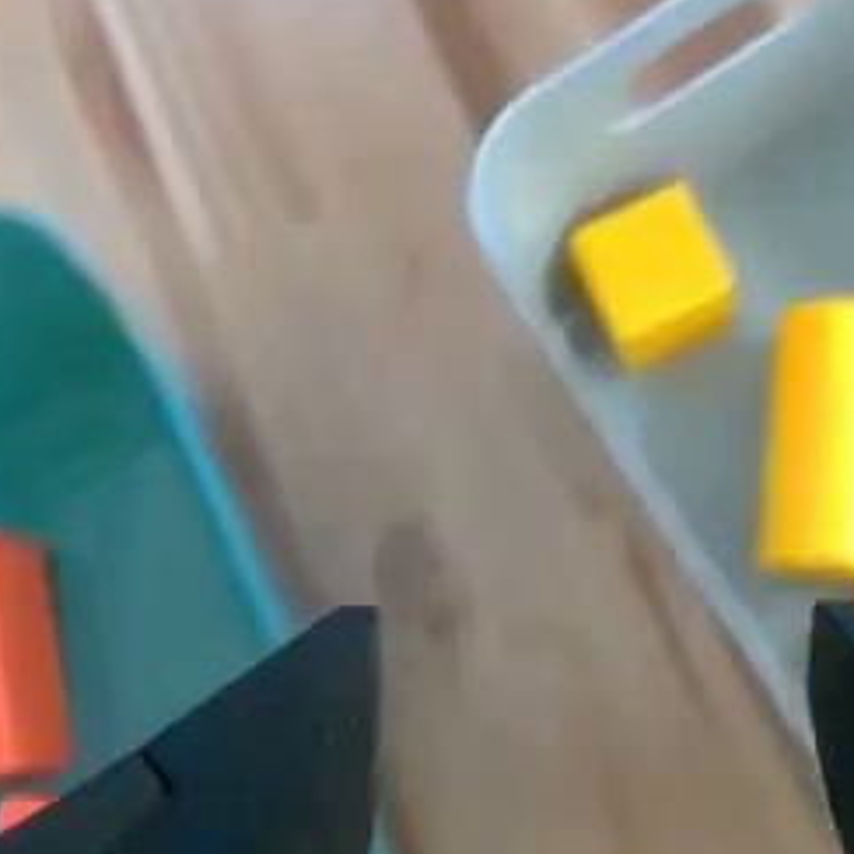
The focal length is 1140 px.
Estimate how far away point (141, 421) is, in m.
0.31
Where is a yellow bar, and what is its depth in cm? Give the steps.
Position in the image: (841, 351)
Endpoints: (820, 579), (849, 297)
Span in pixels = sqrt((849 - 820)^2 + (579 - 297)^2) = 283 px
Actual span ≈ 6.4 cm
Distance = focal length * actual span / span in pixels = 1140 * 6.4 / 283 = 25.8 cm
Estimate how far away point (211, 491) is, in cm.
25.2
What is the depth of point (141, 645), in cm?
30.0
